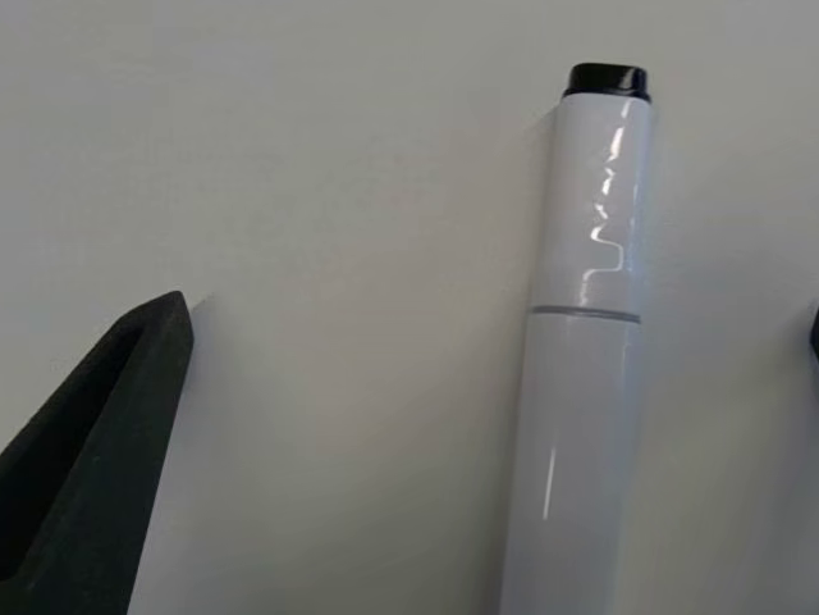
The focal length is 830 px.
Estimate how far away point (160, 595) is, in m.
0.128
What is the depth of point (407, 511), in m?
0.128
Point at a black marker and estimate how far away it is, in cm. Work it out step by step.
Position in the image: (573, 446)
Edge pixels: (515, 422), (635, 434)
Span in the image = sqrt((635 - 515)^2 + (434 - 422)^2) = 121 px
Real span: about 1.8 cm
Distance from the camera = focal length * real span / span in the image = 830 * 1.8 / 121 = 12.3 cm
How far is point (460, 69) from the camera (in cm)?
13.3
